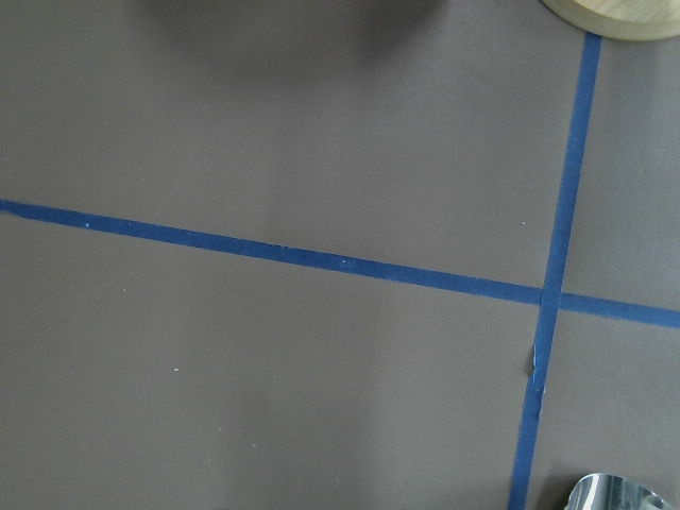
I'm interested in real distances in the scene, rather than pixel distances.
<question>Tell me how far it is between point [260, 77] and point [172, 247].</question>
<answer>about 11.9 cm</answer>
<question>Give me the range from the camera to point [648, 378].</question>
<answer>about 28.0 cm</answer>
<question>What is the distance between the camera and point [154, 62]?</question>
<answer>about 31.0 cm</answer>
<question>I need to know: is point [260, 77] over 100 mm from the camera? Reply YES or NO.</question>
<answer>YES</answer>
